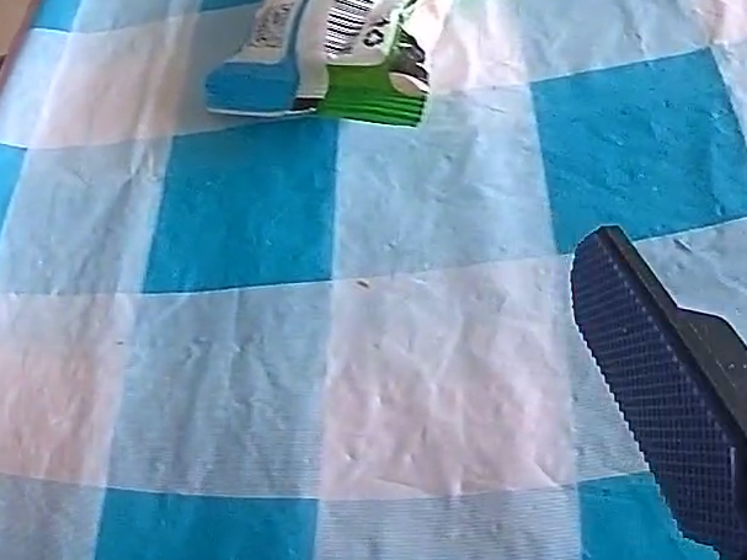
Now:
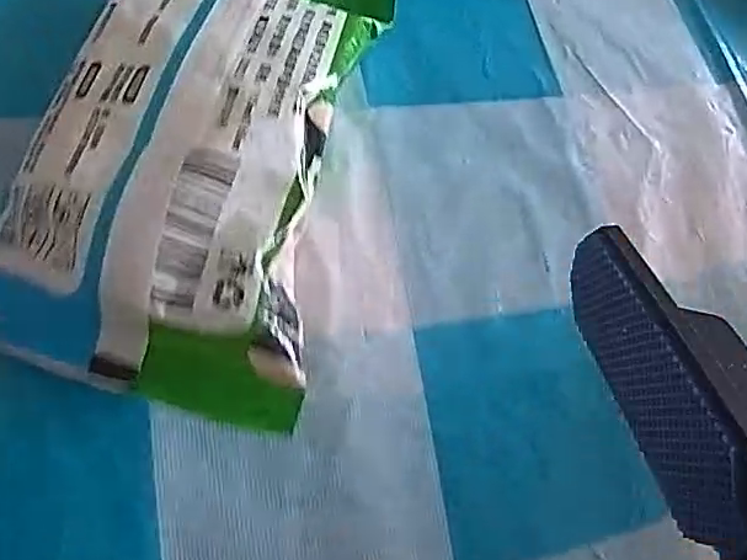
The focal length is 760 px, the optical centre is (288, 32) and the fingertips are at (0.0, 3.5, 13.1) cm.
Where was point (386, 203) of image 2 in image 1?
[513, 10]
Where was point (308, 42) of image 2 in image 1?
out of view
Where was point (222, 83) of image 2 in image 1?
out of view
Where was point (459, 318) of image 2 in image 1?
[566, 74]
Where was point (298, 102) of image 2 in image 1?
out of view
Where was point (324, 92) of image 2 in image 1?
out of view
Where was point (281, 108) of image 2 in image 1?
out of view
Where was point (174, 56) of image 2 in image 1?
out of view
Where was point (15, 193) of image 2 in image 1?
[254, 21]
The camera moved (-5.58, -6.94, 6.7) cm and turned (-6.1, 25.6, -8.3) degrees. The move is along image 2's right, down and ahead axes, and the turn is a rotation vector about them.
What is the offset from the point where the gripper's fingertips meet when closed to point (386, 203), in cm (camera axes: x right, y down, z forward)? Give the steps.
In image 1: (513, 10)
Lens distortion: small
Corrected for the turn = (513, 10) rotated by (6.1, -25.6, 8.3) degrees = (174, -63)
Disparity in y = -63 − 203 = -266 px
Pixels from centre = -63 − 32 = -95 px
Depth = (focal length × move down − pixels from centre × move ahead) ÷ disparity = (760 × (-6.94) − (-95) × 6.7) ÷ (-266) = (-5274.4 − (-636.5)) ÷ (-266) = -4637.9 ÷ (-266) = 17.4 cm
Right of the camera = (x − centre x) × depth ÷ focal length = (386 − 288) × 17.4 ÷ 760 = 2.2 cm
Down from the camera = (y − centre y) × depth ÷ focal length = (203 − 32) × 17.4 ÷ 760 = 3.9 cm
Offset = (right, down, depth) − fingertips = (2.2, 3.9, 17.4) − (0.0, 3.5, 13.1) = (2.2, 0.4, 4.3) cm
Would closing now pinch that exact spot? no
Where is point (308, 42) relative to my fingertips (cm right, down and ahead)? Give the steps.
In image 1: out of view, so can't triangulate
Estimated depth ≈ 16.5 cm
Right of the camera = (x − centre x) × depth ÷ focal length = (308 − 288) × 16.5 ÷ 760 = 0.4 cm
Down from the camera = (y − centre y) × depth ÷ focal length = (42 − 32) × 16.5 ÷ 760 = 0.2 cm
Offset = (right, down, depth) − fingertips = (0.4, 0.2, 16.5) − (0.0, 3.5, 13.1) = (0.4, -3.3, 3.4) cm
Would closing now pinch that exact spot? no
